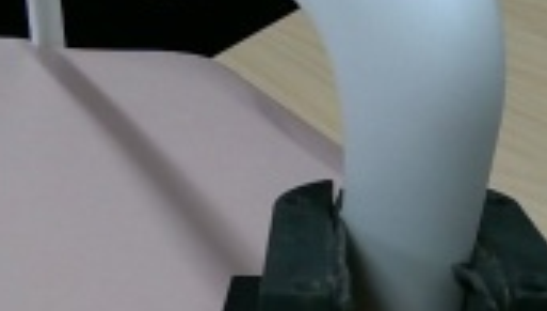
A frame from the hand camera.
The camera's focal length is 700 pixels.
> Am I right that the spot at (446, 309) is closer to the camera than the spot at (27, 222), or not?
Yes.
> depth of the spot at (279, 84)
549 mm.
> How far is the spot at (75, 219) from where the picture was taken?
159 mm.
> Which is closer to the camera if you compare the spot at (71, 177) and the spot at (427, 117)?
The spot at (427, 117).
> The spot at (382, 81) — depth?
76 mm.
